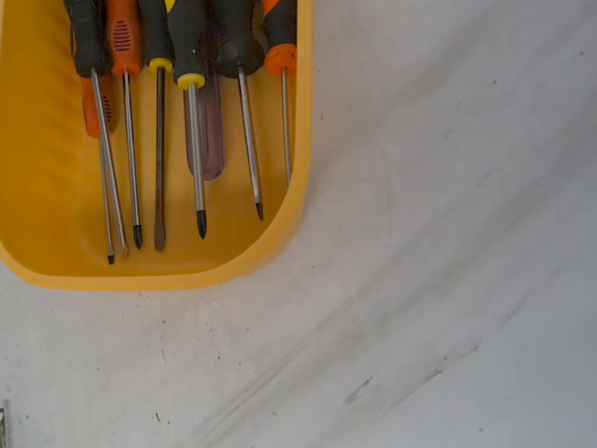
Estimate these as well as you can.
Say the depth of point x=222, y=355.
about 9.4 in
Point x=503, y=175 — depth?
about 9.3 in
What's the depth to point x=493, y=180?
about 9.4 in
At what distance from the camera does point x=408, y=274 appear?
about 9.2 in
Is the gap between the camera and point x=66, y=164 smaller than 8 in? Answer yes or no.
no
How far is point x=581, y=272 from where the picture was taken?
about 8.8 in
